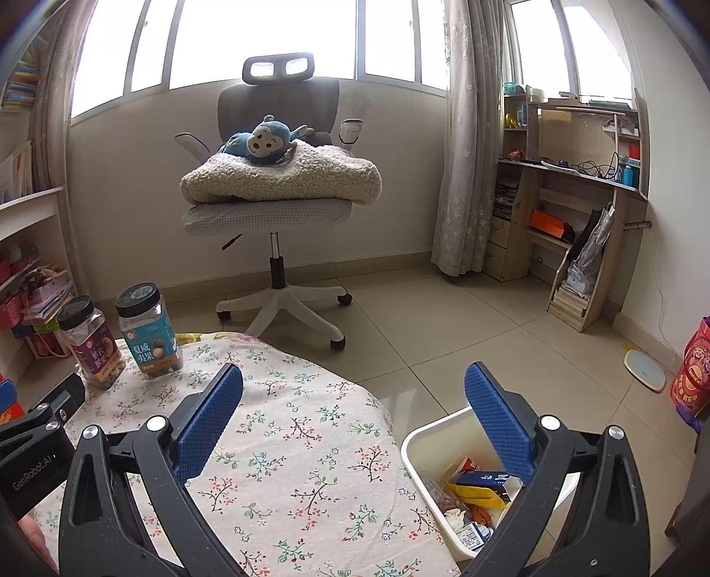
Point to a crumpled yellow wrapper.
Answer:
(477, 495)

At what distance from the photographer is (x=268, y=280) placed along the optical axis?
1.347 meters

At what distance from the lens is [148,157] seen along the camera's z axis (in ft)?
2.839

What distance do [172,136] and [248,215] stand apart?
79.1 centimetres

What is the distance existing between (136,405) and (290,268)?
1087mm

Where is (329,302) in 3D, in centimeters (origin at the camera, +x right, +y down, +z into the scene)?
(-11.2, 5.5, 122.4)

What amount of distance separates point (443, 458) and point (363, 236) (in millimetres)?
1212

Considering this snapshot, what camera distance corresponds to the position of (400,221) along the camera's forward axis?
1.490 metres

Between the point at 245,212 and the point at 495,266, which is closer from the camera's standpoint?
the point at 245,212

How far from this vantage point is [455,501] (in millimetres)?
346

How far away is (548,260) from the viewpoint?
1.450m

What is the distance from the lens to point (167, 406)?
0.344 m

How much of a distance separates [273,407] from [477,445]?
0.367 m

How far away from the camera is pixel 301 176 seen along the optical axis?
0.612 meters

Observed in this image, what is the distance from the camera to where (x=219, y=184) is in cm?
59.6

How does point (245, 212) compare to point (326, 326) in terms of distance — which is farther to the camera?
point (326, 326)

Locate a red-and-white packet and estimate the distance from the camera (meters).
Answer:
[468,465], 0.411 meters

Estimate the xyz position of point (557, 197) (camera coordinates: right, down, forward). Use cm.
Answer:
(117.2, -53.8, 120.3)

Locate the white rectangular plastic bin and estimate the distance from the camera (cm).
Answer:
[411,448], 33.1 cm

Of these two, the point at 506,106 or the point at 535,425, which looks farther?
the point at 506,106
